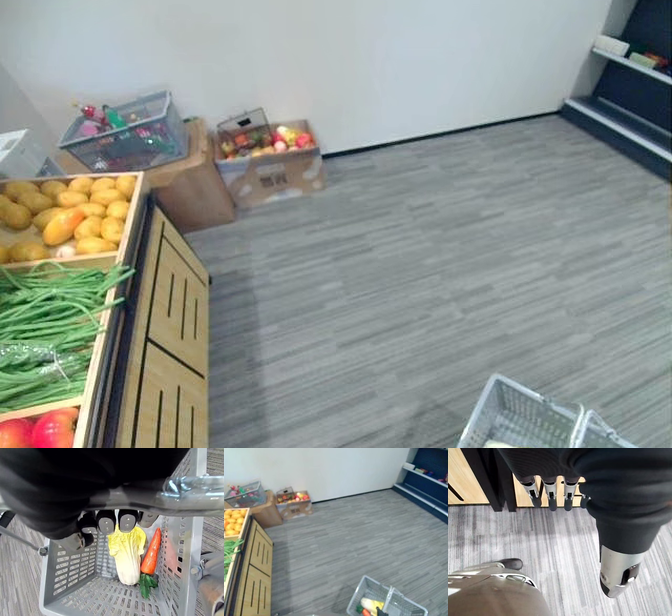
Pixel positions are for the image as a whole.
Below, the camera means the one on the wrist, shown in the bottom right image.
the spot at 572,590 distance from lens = 23.7 inches
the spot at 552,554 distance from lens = 24.6 inches
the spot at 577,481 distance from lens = 4.9 inches
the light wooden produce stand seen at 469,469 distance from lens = 13.5 inches
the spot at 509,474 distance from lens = 14.8 inches
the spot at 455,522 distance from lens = 21.3 inches
